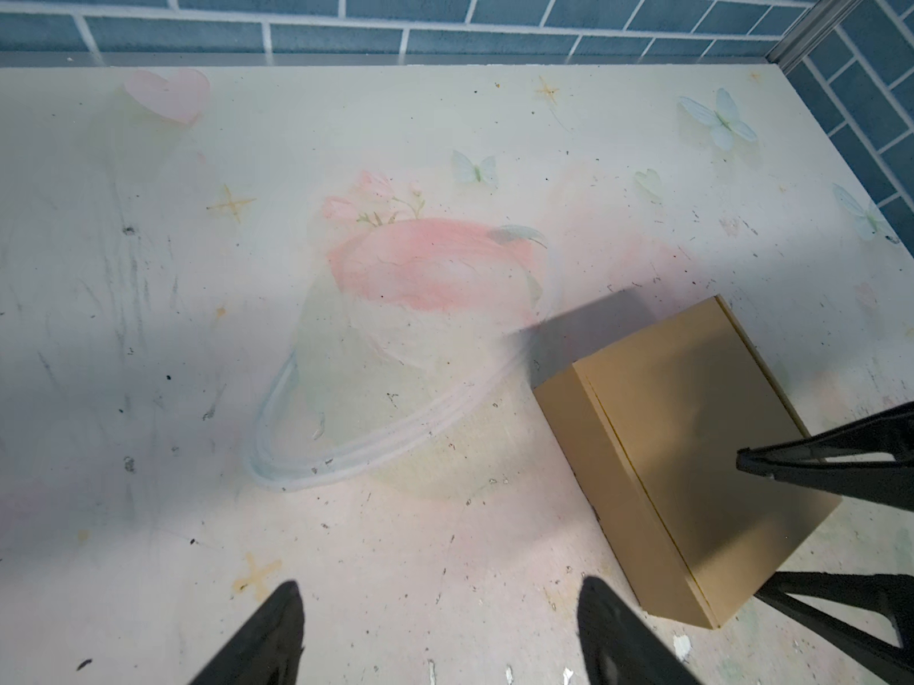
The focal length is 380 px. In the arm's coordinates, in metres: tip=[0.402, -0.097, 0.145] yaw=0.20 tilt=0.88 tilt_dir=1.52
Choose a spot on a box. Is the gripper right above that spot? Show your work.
Box: at (688, 427)
Going straight down, the gripper lands at: (372, 553)
Offset right in the picture ≈ 0.178 m
Offset up in the picture ≈ 0.064 m
Picture right, in the arm's axes = (cos(yaw), sin(yaw)) = (cos(0.20), sin(0.20)) = (0.980, 0.199)
Picture up, in the arm's axes = (-sin(yaw), cos(yaw)) = (-0.199, 0.980)
Move = offset right · picture right + offset up · picture up = 0.178 · (0.980, 0.199) + 0.064 · (-0.199, 0.980) = (0.162, 0.098) m
Target = tip + move = (0.402, -0.097) + (0.162, 0.098) = (0.564, 0.001) m
Length of the move = √(0.162² + 0.098²) = 0.189 m
Lined up (within 0.02 m)? 0.189 ≥ 0.02, so no
